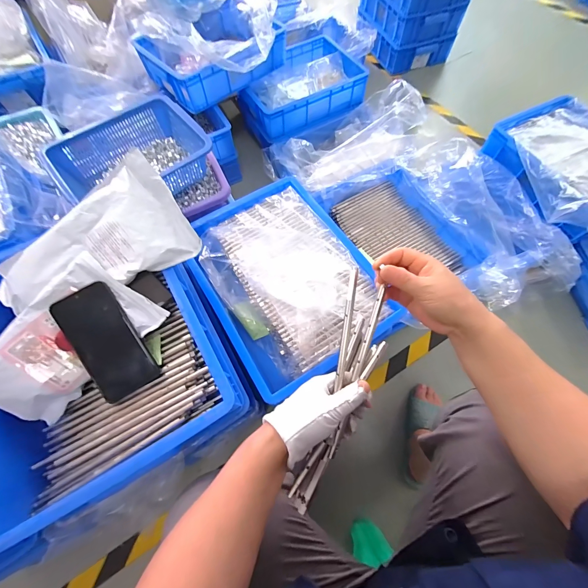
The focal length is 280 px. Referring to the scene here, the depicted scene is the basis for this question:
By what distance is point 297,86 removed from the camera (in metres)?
1.035

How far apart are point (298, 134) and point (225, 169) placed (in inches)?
11.41

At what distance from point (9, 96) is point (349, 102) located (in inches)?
42.73

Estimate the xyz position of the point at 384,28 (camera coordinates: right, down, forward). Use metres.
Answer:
(0.394, -1.159, 1.228)

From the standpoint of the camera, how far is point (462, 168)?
0.653 metres

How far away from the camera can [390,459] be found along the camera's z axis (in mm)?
669

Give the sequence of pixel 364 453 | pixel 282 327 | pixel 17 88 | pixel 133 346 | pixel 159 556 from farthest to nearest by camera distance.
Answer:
pixel 17 88 → pixel 364 453 → pixel 282 327 → pixel 133 346 → pixel 159 556

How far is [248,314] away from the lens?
575 millimetres

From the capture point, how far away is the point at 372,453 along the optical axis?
26.77 inches

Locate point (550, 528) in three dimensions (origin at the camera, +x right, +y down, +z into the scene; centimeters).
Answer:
(24.5, 22.4, 26.9)

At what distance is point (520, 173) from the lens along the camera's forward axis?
2.675ft

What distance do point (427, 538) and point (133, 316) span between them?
0.481 meters

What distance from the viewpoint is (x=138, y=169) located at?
1.459 feet

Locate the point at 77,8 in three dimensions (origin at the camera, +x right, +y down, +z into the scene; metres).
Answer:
(-0.736, -0.969, 0.957)

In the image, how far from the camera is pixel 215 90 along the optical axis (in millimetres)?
880

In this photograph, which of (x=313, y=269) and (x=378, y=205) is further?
(x=378, y=205)

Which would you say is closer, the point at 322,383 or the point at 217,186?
the point at 322,383

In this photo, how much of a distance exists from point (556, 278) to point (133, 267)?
104.4 centimetres

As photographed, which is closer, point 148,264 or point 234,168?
point 148,264

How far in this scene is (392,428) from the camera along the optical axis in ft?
2.283

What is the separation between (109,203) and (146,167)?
8.1cm

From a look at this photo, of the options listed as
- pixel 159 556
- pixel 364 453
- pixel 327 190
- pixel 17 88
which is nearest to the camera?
pixel 159 556

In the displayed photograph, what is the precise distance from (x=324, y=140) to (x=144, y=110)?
0.625 meters
